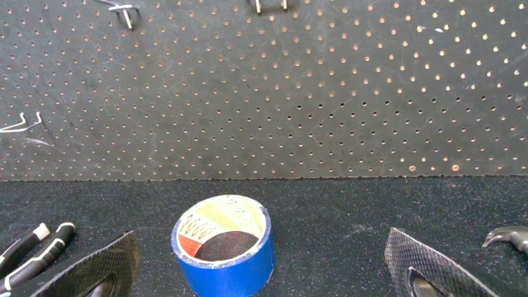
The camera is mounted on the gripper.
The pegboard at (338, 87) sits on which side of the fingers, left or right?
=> right
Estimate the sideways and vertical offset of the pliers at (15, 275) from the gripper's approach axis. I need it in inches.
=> left by 9.7 inches, then down by 6.3 inches
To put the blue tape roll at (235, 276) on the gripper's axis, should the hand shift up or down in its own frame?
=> down
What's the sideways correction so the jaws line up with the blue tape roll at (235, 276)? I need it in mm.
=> left by 24 millimetres
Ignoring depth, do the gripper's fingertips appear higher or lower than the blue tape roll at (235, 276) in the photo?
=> higher
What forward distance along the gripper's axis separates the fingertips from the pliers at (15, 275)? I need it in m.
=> 0.098 metres
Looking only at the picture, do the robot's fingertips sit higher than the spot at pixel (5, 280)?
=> yes
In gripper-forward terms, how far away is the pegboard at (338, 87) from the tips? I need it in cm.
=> 23.8 centimetres
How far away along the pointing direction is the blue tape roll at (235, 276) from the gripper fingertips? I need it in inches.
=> 2.8 inches
